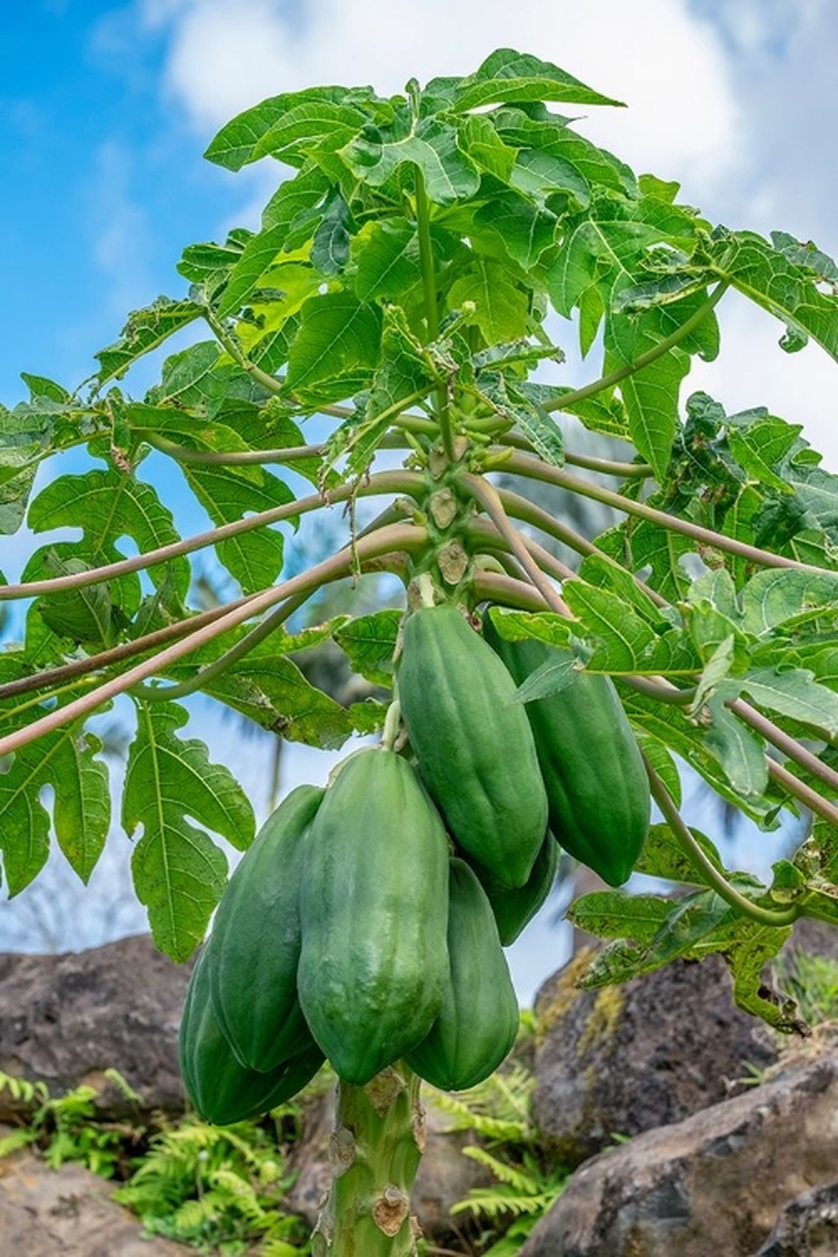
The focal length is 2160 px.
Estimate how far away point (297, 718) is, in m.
2.013
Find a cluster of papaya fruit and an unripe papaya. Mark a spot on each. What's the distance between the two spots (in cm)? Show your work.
Cluster of papaya fruit: pixel (413, 882), depth ≈ 154.0 cm
Unripe papaya: pixel (372, 915), depth ≈ 151.9 cm
Offset across the image ≈ 3.5 cm
Depth offset = 154.0 - 151.9 = 2.1 cm
Distance = √(offset across the image² + depth offset²) = √(3.5² + 2.1²) = 4.1 cm
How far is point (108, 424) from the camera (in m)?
1.965
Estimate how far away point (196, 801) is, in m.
2.113
